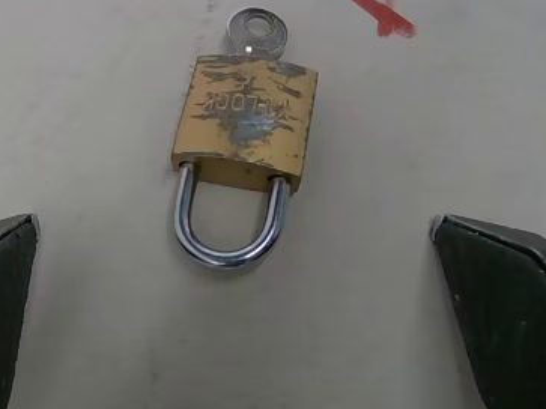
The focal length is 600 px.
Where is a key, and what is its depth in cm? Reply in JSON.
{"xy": [257, 30], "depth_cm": 12.2}
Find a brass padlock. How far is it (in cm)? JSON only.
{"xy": [245, 124], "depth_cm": 10.3}
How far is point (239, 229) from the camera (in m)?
0.104
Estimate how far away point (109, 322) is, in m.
0.098
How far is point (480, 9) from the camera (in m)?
0.123
